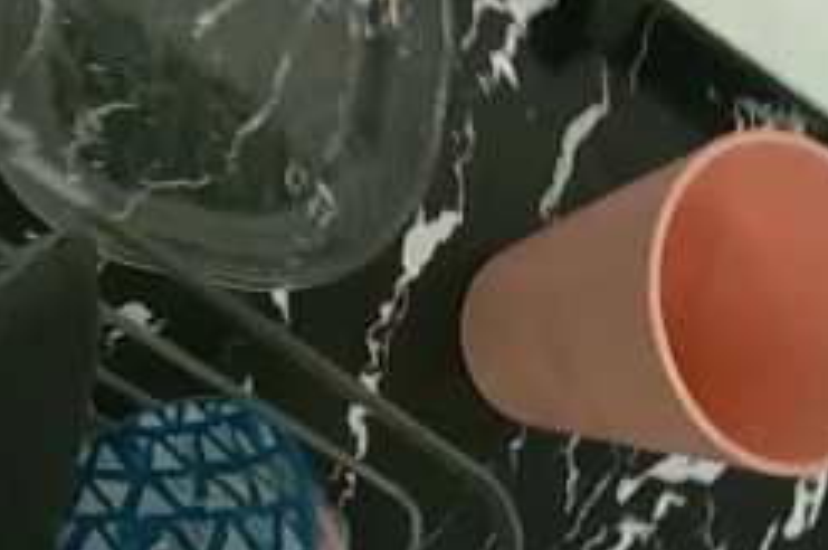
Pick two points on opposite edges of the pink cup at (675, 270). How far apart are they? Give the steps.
Actual size ~ 7.5 cm
Opposite edges: (658, 449), (686, 158)
Size in the image = sqrt((686 - 658)**2 + (449 - 158)**2) = 292 px
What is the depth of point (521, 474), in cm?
43.2
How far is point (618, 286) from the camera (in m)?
0.331
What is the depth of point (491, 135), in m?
0.455
